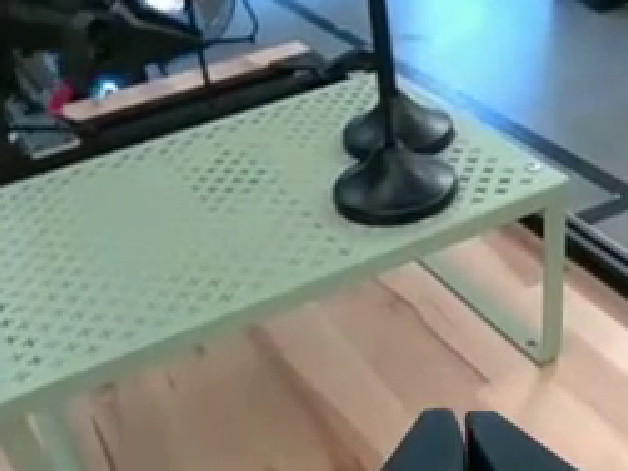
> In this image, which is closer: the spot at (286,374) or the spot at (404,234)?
The spot at (404,234) is closest.
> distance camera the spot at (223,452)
I'd say 499mm.
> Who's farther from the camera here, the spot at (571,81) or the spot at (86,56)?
The spot at (571,81) is the more distant one.
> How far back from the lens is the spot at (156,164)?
Approximately 540mm.
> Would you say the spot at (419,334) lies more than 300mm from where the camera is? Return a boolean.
True
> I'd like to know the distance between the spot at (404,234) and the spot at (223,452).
Around 186mm, point to point.
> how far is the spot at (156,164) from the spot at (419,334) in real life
Around 209mm, point to point.
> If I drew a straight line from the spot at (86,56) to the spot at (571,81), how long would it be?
~2492mm
